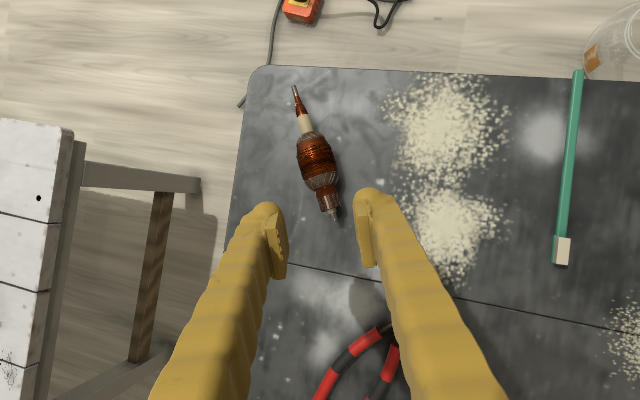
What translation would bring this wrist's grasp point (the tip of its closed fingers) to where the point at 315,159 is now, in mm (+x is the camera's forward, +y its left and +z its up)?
(130, 5, 59)

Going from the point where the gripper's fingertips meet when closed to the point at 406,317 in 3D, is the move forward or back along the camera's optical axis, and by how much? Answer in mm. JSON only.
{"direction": "back", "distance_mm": 126}

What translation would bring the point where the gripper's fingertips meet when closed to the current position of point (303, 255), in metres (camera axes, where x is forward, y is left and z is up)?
(0.171, 0.019, -0.045)

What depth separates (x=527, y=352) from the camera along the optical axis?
13.66 inches

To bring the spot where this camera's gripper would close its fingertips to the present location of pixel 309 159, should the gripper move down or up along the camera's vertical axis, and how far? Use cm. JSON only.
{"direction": "up", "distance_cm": 5.9}

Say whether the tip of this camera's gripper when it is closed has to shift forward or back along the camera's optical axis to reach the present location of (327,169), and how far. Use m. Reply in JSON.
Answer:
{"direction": "forward", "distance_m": 0.131}

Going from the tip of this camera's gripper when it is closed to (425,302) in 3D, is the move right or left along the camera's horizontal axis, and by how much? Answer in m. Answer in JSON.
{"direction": "right", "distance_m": 0.032}

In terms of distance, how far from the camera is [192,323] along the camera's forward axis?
0.388ft

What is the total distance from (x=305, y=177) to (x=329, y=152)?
0.118 ft

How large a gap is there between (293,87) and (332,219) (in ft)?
0.49

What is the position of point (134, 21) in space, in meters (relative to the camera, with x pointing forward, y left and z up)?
(0.814, 0.423, 0.407)

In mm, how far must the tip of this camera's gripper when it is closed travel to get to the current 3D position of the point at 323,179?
136

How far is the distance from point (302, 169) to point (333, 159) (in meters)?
0.03

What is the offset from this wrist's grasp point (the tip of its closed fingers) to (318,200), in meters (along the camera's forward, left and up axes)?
(0.142, 0.002, 0.017)

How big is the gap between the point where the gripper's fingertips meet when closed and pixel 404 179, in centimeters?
17.5

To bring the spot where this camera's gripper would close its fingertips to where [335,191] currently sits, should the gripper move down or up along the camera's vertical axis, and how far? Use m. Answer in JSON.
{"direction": "up", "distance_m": 0.027}

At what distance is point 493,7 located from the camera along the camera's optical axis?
24.82 inches

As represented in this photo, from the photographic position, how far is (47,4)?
2.877ft

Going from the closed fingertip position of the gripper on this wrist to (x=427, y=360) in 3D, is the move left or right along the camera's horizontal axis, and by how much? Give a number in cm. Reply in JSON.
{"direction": "right", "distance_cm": 2.6}

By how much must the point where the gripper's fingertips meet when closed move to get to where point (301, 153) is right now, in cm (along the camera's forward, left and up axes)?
(13.6, 1.9, 6.6)
